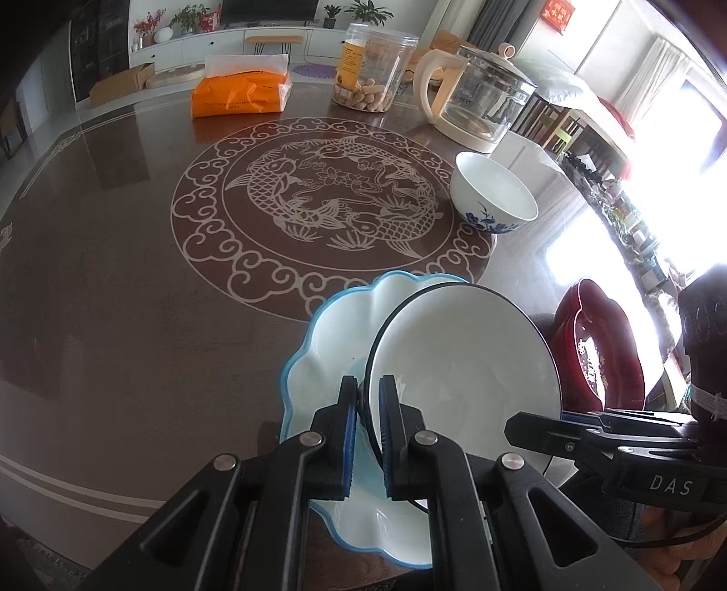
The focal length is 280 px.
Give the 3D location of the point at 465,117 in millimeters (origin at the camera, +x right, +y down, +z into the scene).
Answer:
(169, -340, 377)

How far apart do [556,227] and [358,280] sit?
1.260 ft

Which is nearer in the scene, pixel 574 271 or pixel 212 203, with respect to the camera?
pixel 212 203

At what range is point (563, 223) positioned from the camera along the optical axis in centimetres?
40.0

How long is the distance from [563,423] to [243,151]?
37.6 cm

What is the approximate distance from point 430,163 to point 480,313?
0.944 feet

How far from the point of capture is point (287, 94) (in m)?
0.31

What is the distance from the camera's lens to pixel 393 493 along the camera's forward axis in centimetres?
6.6

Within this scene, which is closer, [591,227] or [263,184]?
[263,184]

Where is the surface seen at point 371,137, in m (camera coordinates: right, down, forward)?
(0.006, -0.245, 0.338)

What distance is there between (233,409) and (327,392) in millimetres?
74

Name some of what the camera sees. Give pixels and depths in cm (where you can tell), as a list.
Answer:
- brown table [114,273]
- orange tissue pack [241,91]: 27.2 cm
- glass kettle [473,100]
- dark red lobed tray [600,346]: 25.2 cm

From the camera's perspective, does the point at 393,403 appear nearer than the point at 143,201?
Yes

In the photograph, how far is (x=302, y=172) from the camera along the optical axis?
0.27 m

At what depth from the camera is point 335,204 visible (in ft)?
0.84

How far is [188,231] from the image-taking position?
7.98 inches

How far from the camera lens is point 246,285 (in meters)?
0.20

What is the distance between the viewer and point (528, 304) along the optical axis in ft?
0.89
